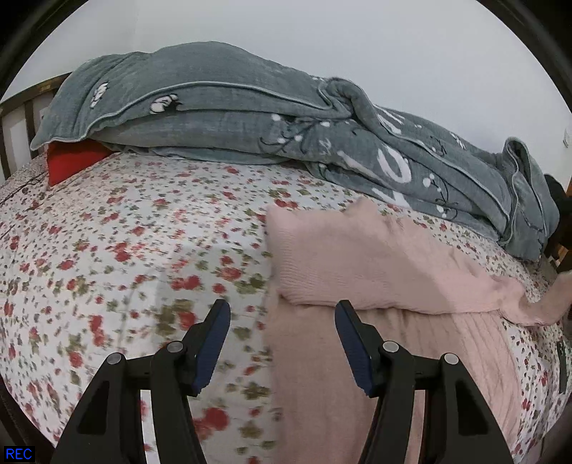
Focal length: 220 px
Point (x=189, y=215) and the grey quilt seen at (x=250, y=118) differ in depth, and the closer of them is point (x=189, y=215).
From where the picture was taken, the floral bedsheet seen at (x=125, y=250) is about 22.8 centimeters away.
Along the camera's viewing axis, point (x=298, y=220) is 29.6 centimeters out.
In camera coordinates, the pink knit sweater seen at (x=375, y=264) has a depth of 26.0 centimeters.
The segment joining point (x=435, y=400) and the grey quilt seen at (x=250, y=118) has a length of 47.3 centimeters.
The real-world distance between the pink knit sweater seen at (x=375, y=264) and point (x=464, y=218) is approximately 40.2 centimeters.
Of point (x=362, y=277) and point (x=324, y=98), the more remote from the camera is point (x=324, y=98).
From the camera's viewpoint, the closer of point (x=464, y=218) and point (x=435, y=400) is point (x=435, y=400).
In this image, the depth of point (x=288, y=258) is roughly 22.7 centimeters.
